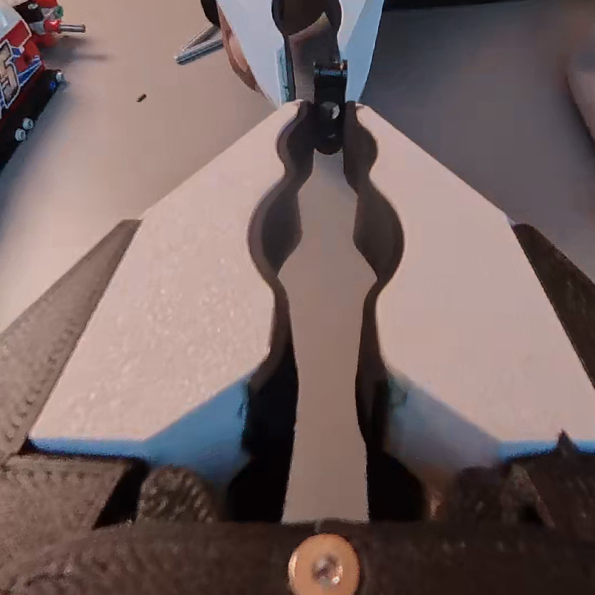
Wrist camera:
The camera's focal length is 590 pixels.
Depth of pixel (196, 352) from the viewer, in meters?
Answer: 0.078m
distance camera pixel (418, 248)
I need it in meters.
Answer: 0.091m
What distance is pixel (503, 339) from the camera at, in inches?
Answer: 3.1in
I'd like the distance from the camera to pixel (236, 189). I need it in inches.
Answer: 4.0in
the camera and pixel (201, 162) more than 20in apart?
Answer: No
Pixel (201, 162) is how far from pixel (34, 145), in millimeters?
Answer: 83mm
